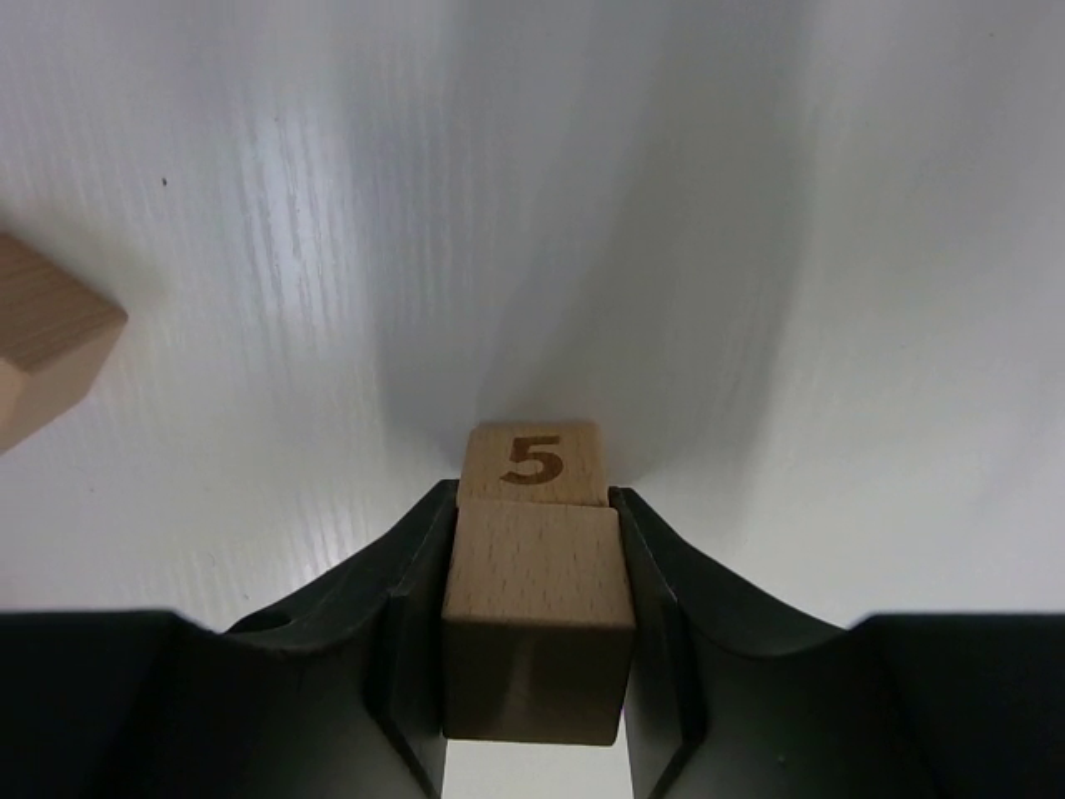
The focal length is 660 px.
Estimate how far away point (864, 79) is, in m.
0.110
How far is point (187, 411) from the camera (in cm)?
15.5
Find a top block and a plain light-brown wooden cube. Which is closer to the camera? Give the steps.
Top block: pixel (549, 465), depth ≈ 13.4 cm
Plain light-brown wooden cube: pixel (538, 603), depth ≈ 10.1 cm
Depths: 10.1 < 13.4
Closer to the camera: plain light-brown wooden cube
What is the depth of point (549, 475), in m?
0.131
